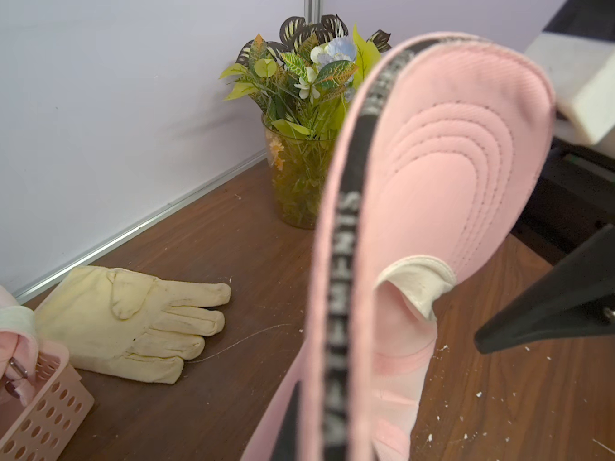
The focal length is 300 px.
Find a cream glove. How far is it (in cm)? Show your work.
Pixel: (130, 323)
Opposite edges: (122, 377), (137, 272)
Size in pixels = sqrt((137 - 122)^2 + (377 - 272)^2) = 106 px
Physical size ≈ 13.2 cm
Depth = focal length * physical size / size in pixels = 300 * 13.2 / 106 = 37.4 cm
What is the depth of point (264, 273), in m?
0.460
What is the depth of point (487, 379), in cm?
35.8
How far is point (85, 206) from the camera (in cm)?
46.3
